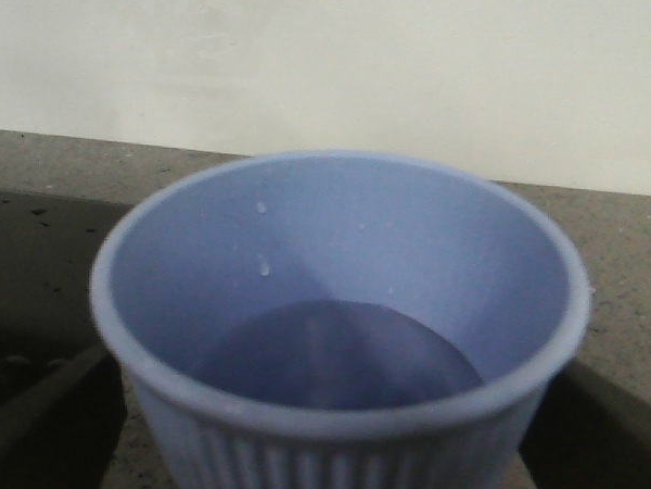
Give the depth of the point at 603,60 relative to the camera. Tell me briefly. That's 30.9 centimeters.
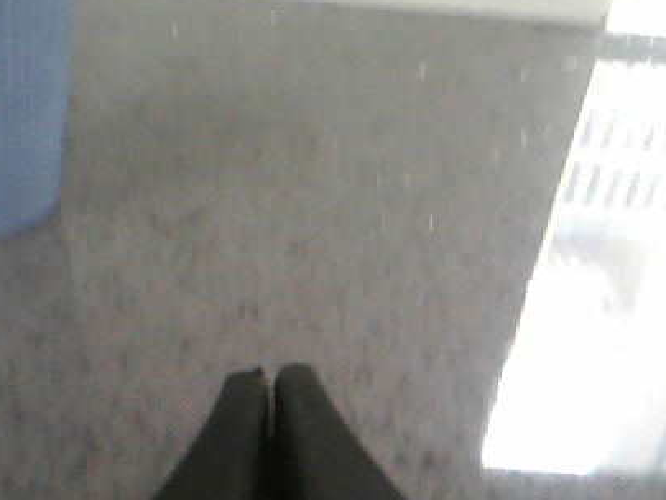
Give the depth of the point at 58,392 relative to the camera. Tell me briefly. That's 20.6 centimeters.
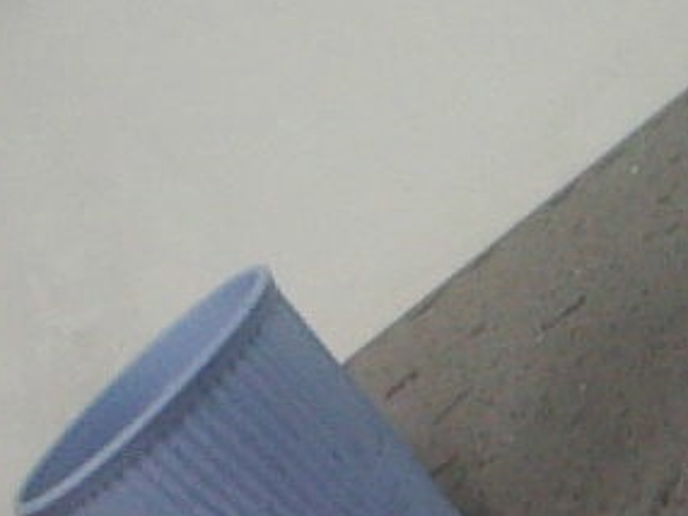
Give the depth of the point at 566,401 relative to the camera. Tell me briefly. That's 37.7 centimeters.
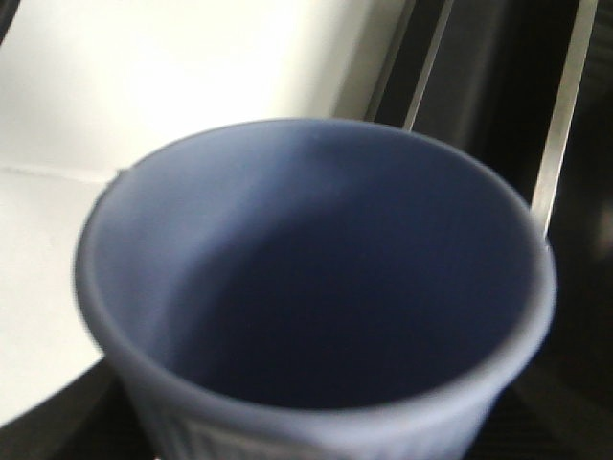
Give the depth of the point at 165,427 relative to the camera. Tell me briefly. That's 6.6 centimeters.
